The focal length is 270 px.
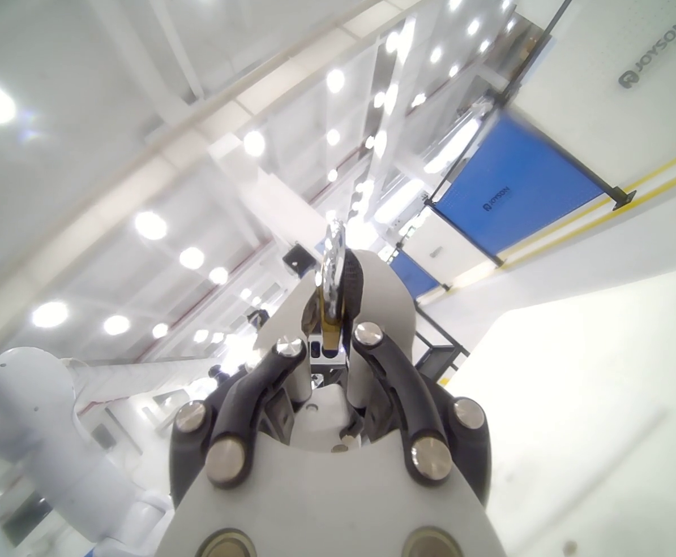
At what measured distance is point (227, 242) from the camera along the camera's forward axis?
5396mm

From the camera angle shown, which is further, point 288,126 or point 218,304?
point 218,304

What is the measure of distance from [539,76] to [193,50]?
11.168 ft

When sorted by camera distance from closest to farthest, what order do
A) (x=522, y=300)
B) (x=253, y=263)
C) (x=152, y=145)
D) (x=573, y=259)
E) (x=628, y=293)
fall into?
(x=628, y=293) → (x=573, y=259) → (x=522, y=300) → (x=152, y=145) → (x=253, y=263)

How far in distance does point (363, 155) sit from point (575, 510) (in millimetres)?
6847

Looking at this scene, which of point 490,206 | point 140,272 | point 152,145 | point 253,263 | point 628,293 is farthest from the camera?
point 253,263

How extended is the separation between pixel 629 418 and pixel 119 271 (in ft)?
16.888

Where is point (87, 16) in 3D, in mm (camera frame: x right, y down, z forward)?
(-2174, -2275, 2025)

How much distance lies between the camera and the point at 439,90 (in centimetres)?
582.6

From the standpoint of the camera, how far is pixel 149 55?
102.95 inches

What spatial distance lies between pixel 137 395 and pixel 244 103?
5974 millimetres

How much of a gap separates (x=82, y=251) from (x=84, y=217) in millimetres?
421

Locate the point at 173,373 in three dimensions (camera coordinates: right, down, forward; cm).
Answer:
(-373.3, 215.4, 605.7)

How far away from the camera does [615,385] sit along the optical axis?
278 millimetres

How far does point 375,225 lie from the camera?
6.850 meters

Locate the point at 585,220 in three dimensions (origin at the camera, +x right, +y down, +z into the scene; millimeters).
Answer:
(1908, -449, 1987)

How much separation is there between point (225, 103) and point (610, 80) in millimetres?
3901

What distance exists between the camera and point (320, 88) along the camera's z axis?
4328mm

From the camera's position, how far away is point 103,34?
2221 millimetres

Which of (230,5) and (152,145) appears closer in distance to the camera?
(230,5)

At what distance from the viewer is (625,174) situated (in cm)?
164.7

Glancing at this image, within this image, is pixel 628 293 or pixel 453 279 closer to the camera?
pixel 628 293

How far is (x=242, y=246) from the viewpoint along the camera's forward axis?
5.770 metres
